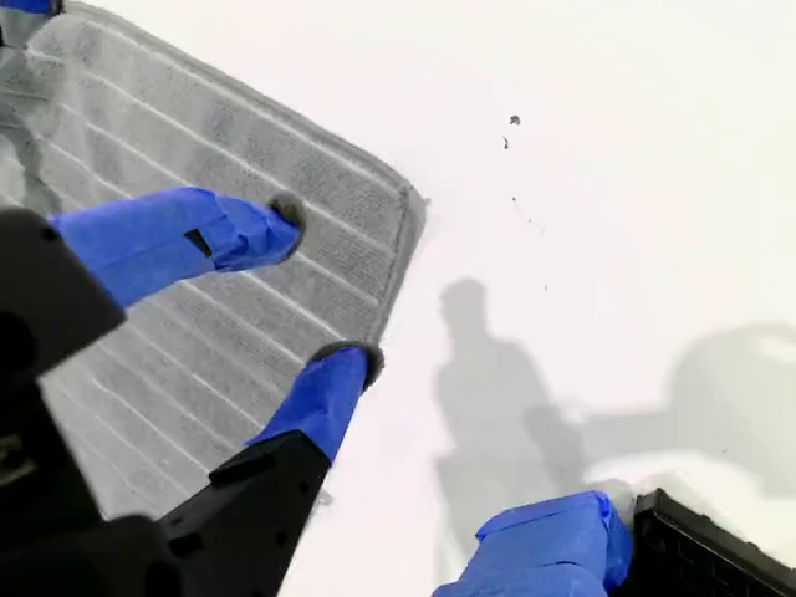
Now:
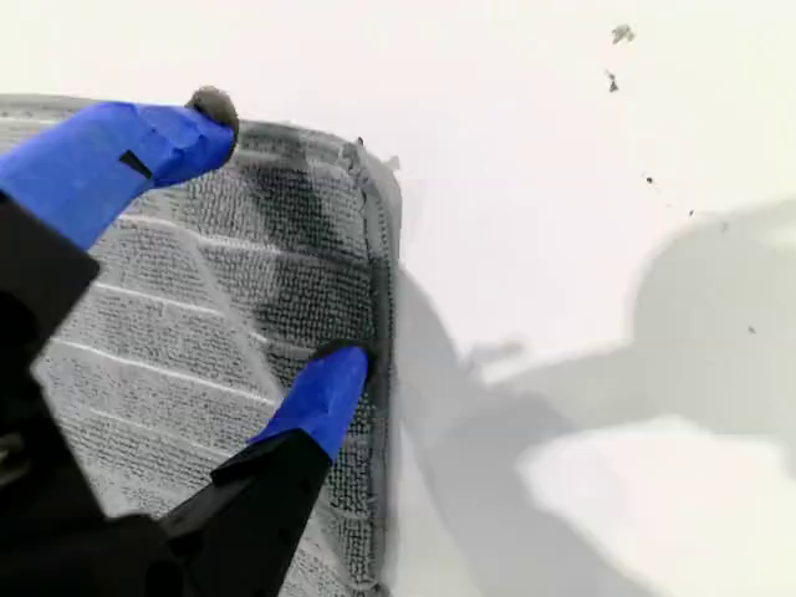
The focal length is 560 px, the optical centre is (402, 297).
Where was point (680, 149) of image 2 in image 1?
[562, 222]
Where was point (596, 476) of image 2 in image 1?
[479, 408]
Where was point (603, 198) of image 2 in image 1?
[517, 239]
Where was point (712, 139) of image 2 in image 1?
[579, 221]
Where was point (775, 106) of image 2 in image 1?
[613, 211]
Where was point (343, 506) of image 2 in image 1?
hidden
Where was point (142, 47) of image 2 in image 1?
[265, 70]
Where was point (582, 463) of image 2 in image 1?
[473, 398]
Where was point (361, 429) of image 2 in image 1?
hidden
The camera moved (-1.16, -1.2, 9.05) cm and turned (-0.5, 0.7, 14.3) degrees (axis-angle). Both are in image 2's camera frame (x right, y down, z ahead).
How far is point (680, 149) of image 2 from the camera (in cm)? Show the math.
Same point in image 1: (562, 222)
Lens distortion: small
Without the rotation = (562, 222) rotated by (0.5, -0.7, -14.3) degrees = (531, 181)
Parallax in x = 531 − 680 = -149 px
Pixels from centre = 531 − 402 = 129 px
Depth = (focal length × move right − pixels from centre × move ahead) / parallax = (560 × (-1.16) − 129 × 9.05) / (-149) = (-649.6 − 1167.45) / (-149) = -1817.05 / (-149) = 12.2 cm
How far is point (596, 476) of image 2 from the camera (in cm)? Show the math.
Same point in image 1: (479, 408)
Lens distortion: small
Without the rotation = (479, 408) rotated by (0.5, -0.7, -14.3) degrees = (496, 381)
Parallax in x = 496 − 596 = -100 px
Pixels from centre = 496 − 402 = 94 px
Depth = (focal length × move right − pixels from centre × move ahead) / parallax = (560 × (-1.16) − 94 × 9.05) / (-100) = (-649.6 − 850.7) / (-100) = -1500.3 / (-100) = 15.0 cm
